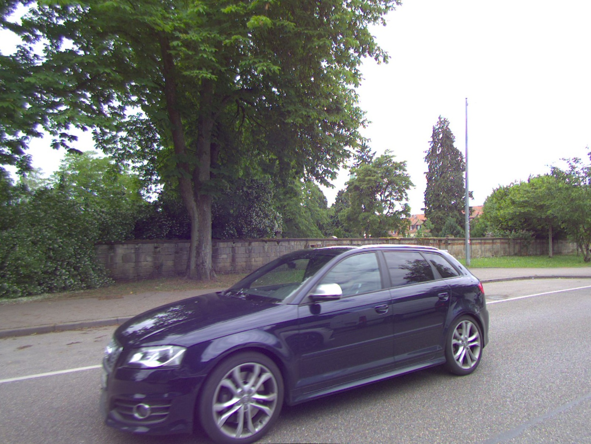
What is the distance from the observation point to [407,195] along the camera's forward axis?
55559 mm

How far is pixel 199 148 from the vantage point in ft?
41.6

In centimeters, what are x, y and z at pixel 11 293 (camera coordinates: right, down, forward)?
(-697, 168, 909)

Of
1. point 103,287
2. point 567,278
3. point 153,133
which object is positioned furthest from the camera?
point 153,133

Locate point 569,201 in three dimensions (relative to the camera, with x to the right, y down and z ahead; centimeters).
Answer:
(1579, -112, 2055)

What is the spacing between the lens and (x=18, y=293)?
30.6 feet

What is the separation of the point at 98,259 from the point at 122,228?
4.43 feet

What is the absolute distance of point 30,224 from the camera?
9.73 m

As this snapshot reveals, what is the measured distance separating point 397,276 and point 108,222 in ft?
40.6

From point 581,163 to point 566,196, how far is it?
219cm

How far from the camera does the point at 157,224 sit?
1476cm

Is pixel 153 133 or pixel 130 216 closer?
pixel 130 216

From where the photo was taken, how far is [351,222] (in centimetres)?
5759

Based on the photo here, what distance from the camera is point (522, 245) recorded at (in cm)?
2755

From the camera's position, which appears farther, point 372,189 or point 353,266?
point 372,189

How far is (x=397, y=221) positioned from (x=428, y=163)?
9888mm

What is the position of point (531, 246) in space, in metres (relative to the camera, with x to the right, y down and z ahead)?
(18.83, 1.85, 28.54)

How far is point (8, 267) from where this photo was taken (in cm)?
914

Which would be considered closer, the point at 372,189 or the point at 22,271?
the point at 22,271

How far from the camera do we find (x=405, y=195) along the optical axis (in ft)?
181

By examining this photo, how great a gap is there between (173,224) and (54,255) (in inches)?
188

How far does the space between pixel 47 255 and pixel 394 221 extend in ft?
179

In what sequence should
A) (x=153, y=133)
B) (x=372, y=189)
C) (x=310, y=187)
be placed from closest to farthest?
1. (x=153, y=133)
2. (x=310, y=187)
3. (x=372, y=189)
